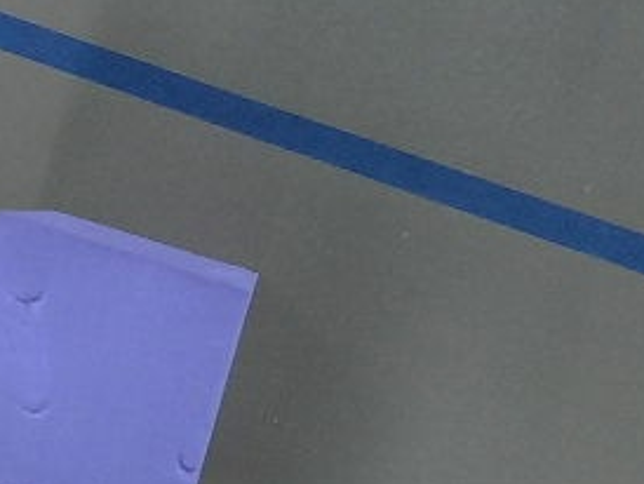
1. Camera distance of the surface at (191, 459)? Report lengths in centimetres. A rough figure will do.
22 cm
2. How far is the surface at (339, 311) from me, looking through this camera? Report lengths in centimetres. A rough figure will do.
29 cm
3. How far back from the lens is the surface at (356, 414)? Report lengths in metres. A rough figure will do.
0.28 m
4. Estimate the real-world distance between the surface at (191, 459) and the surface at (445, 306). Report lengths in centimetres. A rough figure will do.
9 cm
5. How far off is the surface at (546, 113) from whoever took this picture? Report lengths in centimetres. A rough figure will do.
29 cm
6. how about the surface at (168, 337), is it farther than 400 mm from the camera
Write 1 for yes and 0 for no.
0
